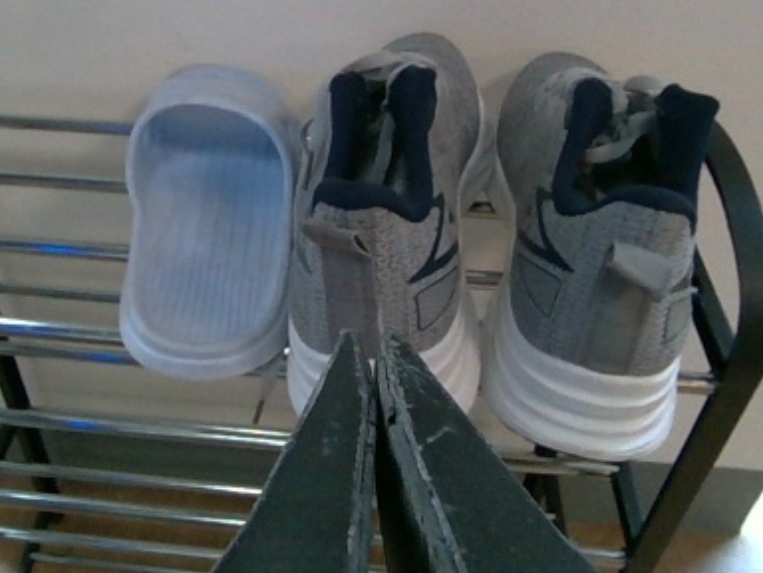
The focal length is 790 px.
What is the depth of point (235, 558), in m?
0.063
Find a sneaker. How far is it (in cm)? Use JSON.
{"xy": [601, 156], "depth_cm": 34.8}
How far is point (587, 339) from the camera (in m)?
0.286
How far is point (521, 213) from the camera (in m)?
0.345
